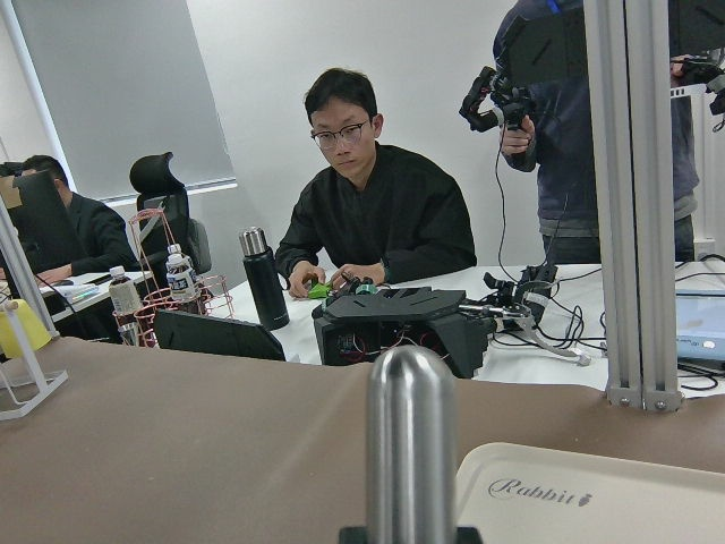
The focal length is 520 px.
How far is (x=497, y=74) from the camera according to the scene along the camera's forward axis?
1.186m

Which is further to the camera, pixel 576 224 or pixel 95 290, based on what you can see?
pixel 95 290

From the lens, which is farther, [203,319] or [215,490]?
[203,319]

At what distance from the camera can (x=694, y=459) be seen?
0.464m

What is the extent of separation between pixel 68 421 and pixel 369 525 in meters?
0.842

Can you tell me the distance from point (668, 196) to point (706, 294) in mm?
578

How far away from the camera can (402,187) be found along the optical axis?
4.852 ft

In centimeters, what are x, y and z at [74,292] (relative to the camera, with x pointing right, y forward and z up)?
(-105.2, 190.1, -8.2)

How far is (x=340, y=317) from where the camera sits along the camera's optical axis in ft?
2.998

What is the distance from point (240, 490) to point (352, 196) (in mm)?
1100

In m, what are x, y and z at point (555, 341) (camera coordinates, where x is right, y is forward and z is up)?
(0.346, 0.947, -0.129)

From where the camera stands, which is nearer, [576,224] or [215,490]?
[215,490]

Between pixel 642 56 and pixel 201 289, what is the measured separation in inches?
43.49

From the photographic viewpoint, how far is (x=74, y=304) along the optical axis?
187.7 centimetres

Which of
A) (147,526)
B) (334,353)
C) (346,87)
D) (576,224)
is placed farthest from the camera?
(576,224)

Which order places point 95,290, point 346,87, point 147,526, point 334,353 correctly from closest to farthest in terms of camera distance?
point 147,526, point 334,353, point 346,87, point 95,290

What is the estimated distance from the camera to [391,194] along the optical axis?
4.899 feet

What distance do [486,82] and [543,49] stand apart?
17.9cm

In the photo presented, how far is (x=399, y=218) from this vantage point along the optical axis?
1487 millimetres

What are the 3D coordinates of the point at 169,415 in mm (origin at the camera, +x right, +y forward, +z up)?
(-277, 745, -206)

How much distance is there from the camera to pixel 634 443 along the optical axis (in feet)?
1.637

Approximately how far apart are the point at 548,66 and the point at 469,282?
0.522m

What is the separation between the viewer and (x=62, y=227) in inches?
73.45
